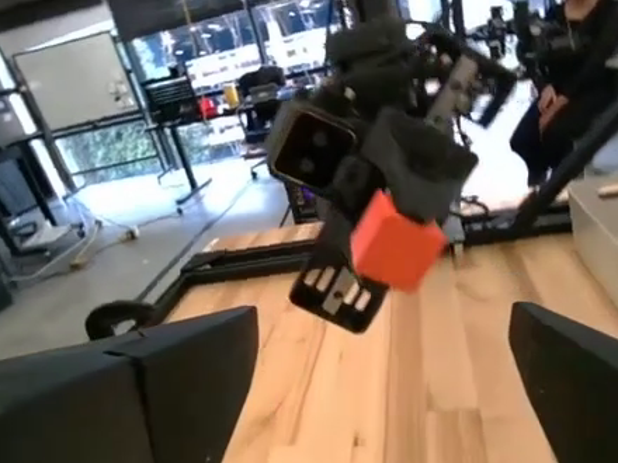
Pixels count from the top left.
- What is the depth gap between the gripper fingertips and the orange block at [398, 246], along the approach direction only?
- Still 100 millimetres.
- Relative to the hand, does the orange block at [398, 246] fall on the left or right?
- Right, I think.
